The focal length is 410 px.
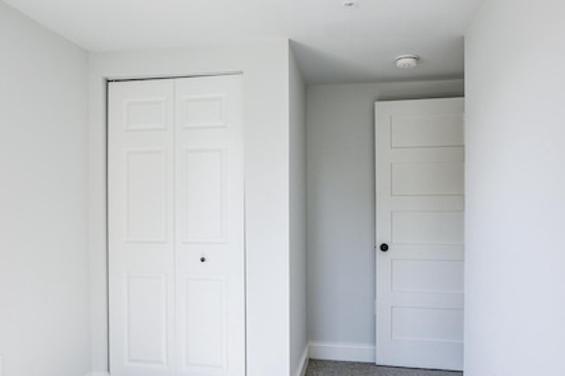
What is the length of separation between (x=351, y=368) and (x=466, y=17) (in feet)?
8.70

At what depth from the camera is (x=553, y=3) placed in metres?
1.45

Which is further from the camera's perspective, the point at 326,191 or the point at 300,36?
the point at 326,191

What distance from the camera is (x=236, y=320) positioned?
2.66 m

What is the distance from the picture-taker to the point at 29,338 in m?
2.21

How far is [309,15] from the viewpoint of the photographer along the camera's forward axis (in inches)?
91.4

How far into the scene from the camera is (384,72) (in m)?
3.35

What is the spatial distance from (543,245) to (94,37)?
266 cm

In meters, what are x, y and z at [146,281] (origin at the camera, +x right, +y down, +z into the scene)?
(-0.95, 0.65, 2.78)

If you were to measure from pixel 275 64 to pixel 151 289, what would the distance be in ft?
5.65

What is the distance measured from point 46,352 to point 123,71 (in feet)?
6.12

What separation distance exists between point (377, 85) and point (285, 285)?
1.99 m

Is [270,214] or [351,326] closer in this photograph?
[270,214]

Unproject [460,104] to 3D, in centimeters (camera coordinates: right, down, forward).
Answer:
(142, -66, 337)

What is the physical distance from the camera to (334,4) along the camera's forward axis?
2.20 meters

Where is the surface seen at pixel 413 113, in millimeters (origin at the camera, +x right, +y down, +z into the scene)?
(1062, -599, 3429)

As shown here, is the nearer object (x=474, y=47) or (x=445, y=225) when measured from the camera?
(x=474, y=47)

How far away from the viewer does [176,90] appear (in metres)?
2.80

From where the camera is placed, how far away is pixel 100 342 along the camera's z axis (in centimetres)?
276

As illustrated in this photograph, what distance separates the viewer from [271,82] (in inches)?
104

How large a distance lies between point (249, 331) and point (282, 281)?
0.40 meters
